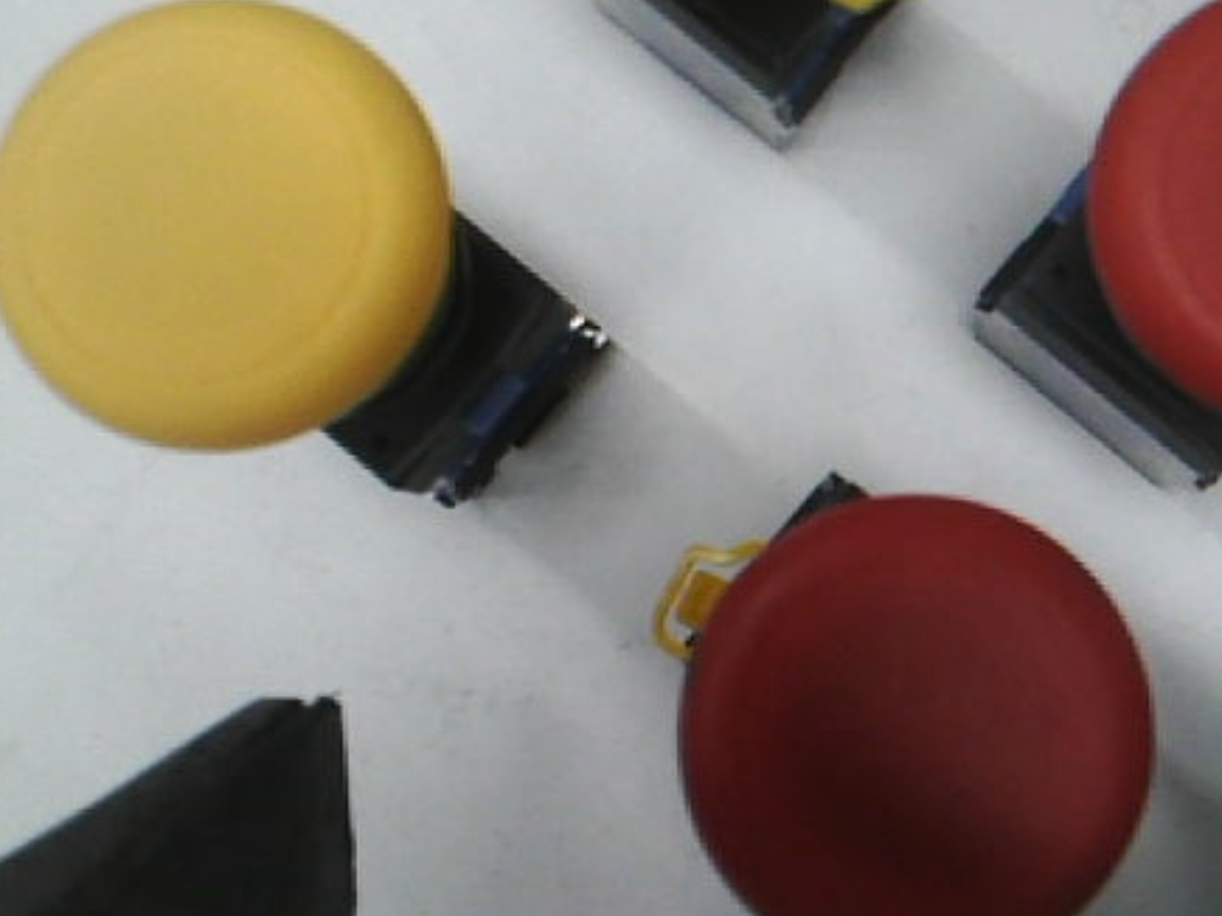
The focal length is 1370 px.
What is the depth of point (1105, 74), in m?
0.189
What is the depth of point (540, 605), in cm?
18.5
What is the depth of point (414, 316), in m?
0.115
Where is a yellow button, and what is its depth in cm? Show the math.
Pixel: (217, 220)
Endpoints: (219, 1), (219, 448)
Apparent size = 448 − 1 = 447 px
Real size ≈ 3.7 cm
Depth = focal length × real size ÷ apparent size = 1370 × 3.7 ÷ 447 = 11.3 cm
